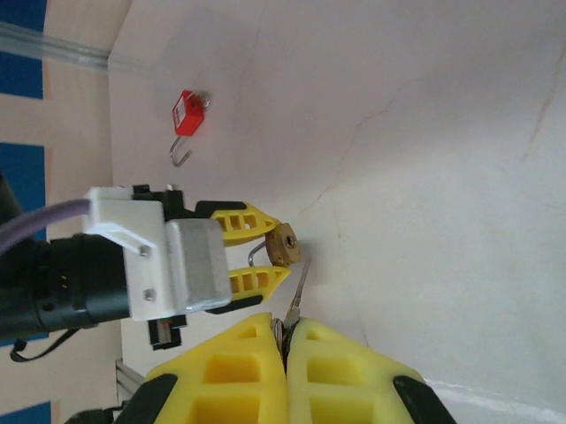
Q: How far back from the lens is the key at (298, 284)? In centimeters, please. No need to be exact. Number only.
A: 28
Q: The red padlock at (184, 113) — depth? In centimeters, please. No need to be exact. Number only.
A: 41
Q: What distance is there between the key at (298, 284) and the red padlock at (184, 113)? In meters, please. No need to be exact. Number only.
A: 0.26
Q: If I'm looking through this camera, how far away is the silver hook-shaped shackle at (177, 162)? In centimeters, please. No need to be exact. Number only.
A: 49
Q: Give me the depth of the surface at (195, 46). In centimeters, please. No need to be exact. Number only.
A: 44
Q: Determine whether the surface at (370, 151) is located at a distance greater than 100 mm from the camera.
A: yes
